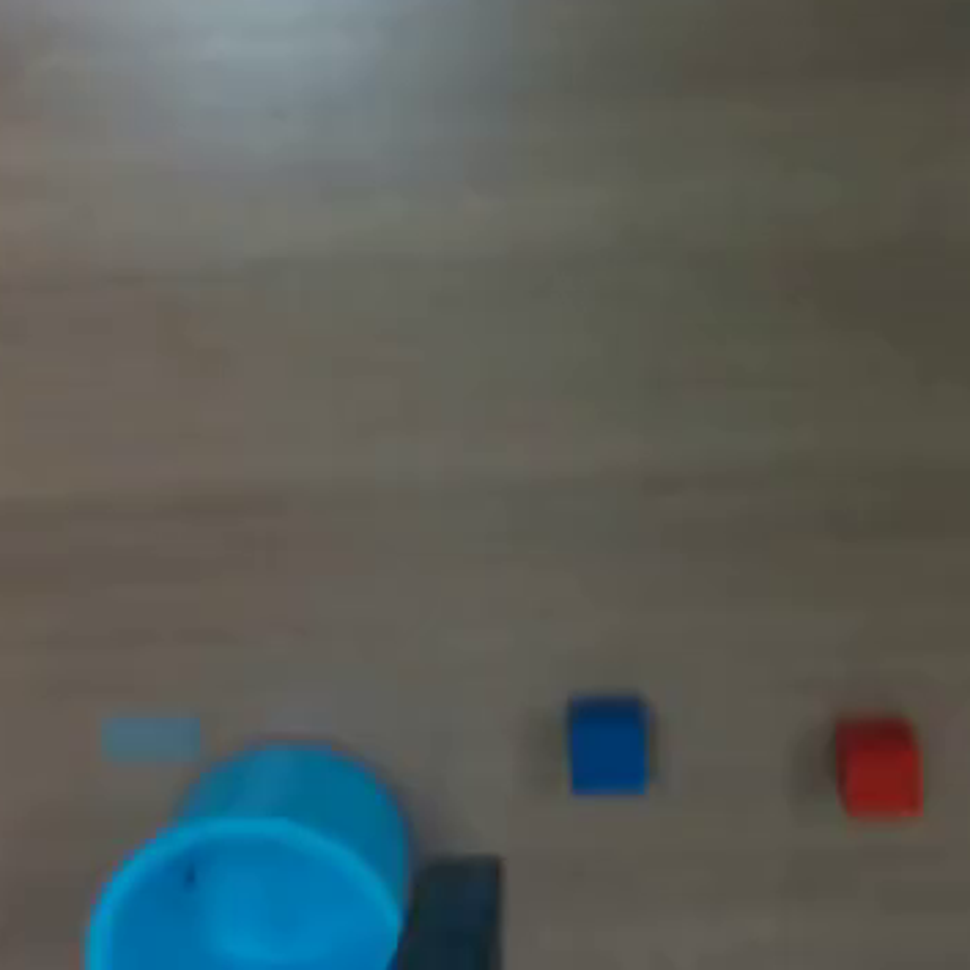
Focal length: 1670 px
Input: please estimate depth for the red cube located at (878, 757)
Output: About 56.7 cm
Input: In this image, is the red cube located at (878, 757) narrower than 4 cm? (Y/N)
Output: Y
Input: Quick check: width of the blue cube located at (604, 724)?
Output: About 2.7 cm
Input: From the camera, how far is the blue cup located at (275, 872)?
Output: About 59.0 cm
